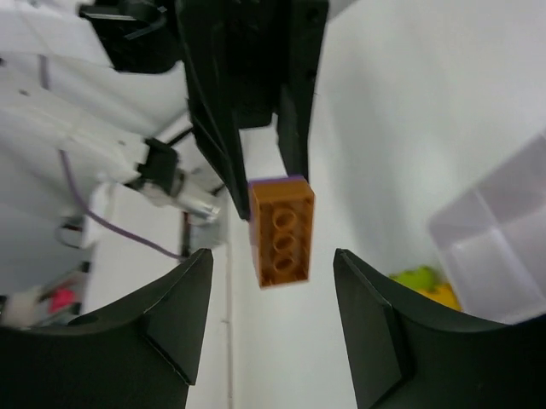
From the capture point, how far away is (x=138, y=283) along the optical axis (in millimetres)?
681

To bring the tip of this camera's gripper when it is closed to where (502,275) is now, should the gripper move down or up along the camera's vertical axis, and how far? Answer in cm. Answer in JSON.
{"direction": "down", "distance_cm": 3.7}

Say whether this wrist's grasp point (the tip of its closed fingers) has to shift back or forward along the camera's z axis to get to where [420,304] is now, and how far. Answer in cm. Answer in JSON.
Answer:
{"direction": "back", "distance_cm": 6.4}

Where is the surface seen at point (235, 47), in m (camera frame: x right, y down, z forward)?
(-0.026, -0.096, 0.198)

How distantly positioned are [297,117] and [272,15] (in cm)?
5.8

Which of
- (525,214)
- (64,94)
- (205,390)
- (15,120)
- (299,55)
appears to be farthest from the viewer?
(64,94)

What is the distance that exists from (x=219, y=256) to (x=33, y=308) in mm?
787

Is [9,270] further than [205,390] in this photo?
Yes

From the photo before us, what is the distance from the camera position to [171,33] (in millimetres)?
258

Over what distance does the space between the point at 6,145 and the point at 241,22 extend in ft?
3.651

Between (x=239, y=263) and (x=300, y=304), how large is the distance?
0.136 m

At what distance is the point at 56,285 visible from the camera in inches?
36.83

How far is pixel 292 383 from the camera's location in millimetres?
387

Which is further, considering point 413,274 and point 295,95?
point 413,274

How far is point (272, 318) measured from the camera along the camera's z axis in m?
0.437

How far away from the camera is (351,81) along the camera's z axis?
505 mm

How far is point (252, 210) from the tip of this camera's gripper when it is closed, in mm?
48

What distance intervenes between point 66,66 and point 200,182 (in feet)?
1.510

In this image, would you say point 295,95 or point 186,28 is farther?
point 295,95

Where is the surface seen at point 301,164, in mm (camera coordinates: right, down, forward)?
(14, -28, 208)

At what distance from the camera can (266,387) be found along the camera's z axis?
0.406 meters

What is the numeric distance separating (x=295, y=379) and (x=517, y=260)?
0.856ft

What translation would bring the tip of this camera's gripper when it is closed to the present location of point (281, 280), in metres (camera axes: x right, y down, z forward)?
(0.004, 0.022, 0.054)

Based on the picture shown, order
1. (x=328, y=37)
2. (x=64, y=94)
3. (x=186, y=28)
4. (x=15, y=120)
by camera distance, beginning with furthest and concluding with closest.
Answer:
(x=64, y=94) > (x=328, y=37) > (x=15, y=120) > (x=186, y=28)

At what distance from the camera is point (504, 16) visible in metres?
0.382

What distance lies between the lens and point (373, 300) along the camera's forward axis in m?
0.091

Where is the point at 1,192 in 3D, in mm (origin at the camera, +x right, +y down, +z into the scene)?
(-936, -56, 1117)
